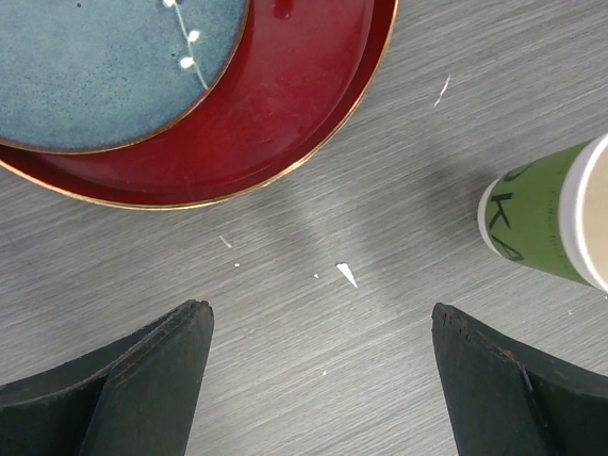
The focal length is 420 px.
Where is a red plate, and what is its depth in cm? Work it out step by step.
Pixel: (297, 79)
Opposite edges: (69, 195), (394, 19)
Apparent size = √((394 - 69)² + (195 - 19)²) = 370 px
Real size ≈ 22.3 cm
Depth = focal length × real size / apparent size = 420 × 22.3 / 370 = 25.3 cm
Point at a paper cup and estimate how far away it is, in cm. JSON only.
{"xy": [580, 215], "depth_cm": 17.9}
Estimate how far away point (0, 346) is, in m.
0.27
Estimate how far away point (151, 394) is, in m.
0.10
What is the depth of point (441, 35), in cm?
29.2
